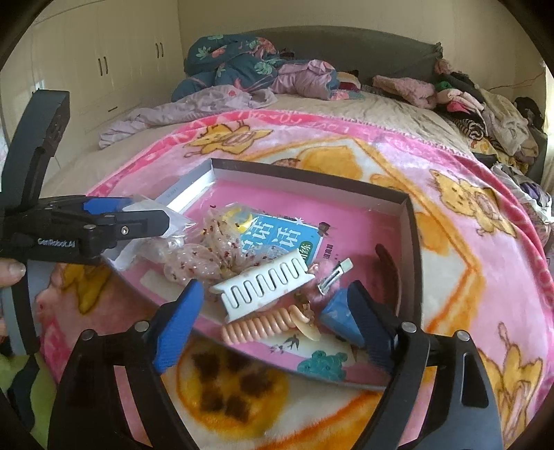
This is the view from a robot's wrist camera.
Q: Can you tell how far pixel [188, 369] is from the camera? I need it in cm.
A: Maybe 13.5 cm.
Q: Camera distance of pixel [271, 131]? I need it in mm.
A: 500 mm, roughly.
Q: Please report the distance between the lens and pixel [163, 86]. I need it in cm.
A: About 192.9 cm from the camera.
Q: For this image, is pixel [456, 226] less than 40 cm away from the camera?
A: Yes
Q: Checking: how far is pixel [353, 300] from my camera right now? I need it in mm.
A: It's 103 mm away.
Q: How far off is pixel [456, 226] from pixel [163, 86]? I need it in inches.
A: It's about 115.8 in.
